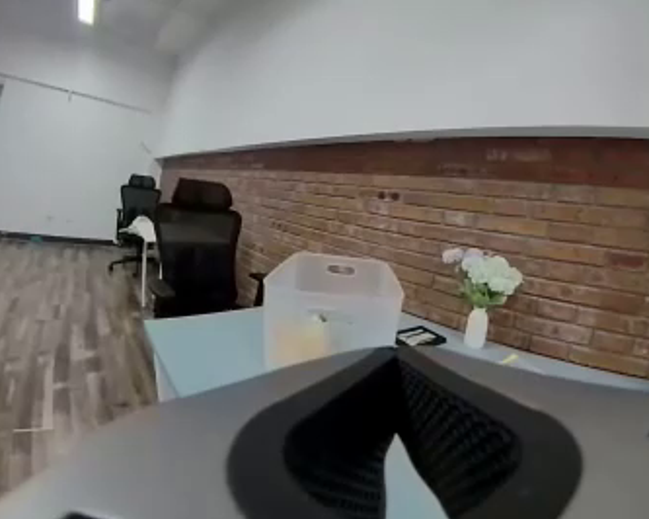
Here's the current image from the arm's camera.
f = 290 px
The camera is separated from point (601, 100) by 45.0 centimetres.
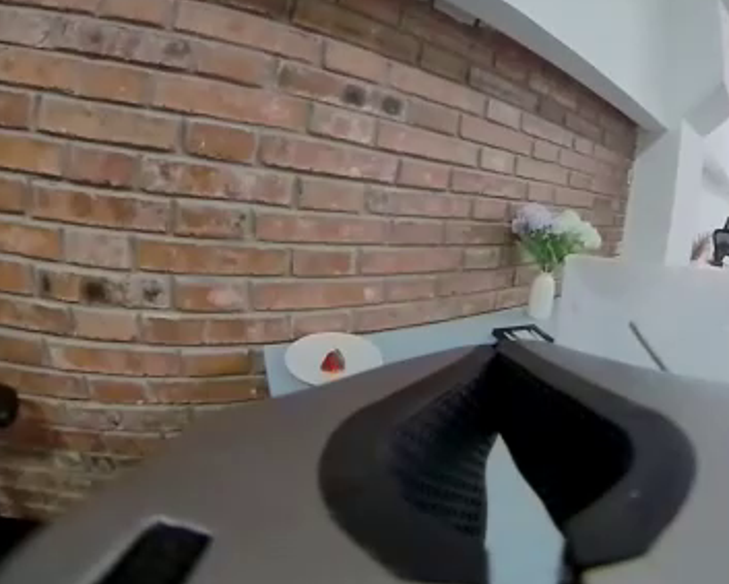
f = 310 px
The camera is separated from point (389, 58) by 45.5 centimetres.
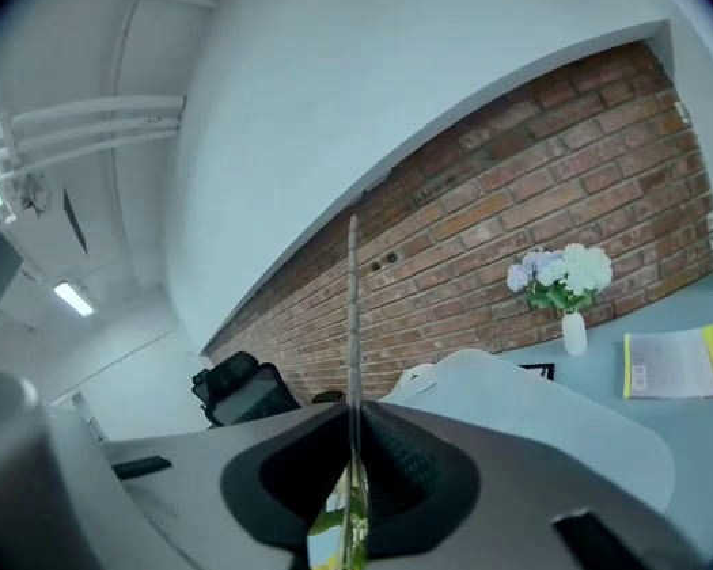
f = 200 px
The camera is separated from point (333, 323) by 95.2 centimetres.
